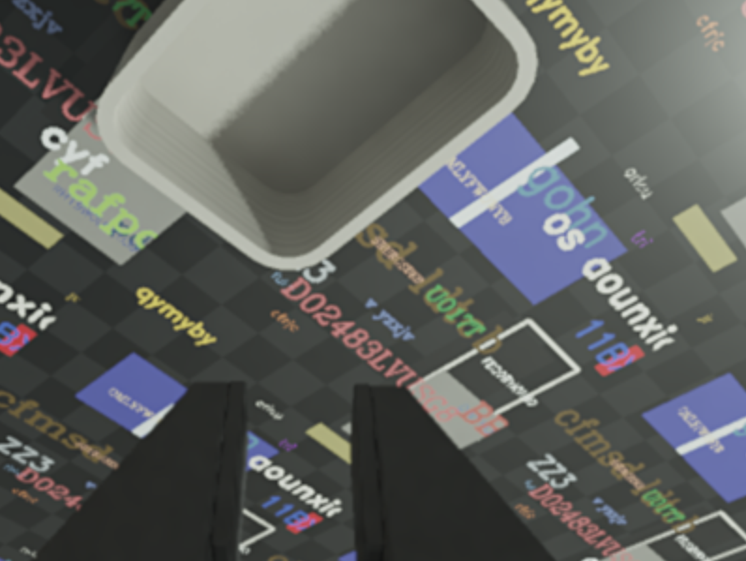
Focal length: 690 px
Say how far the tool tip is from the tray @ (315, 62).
about 5.1in
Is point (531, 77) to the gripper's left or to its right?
right
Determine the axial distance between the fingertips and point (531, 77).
about 3.7in
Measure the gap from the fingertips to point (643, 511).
about 12.6in
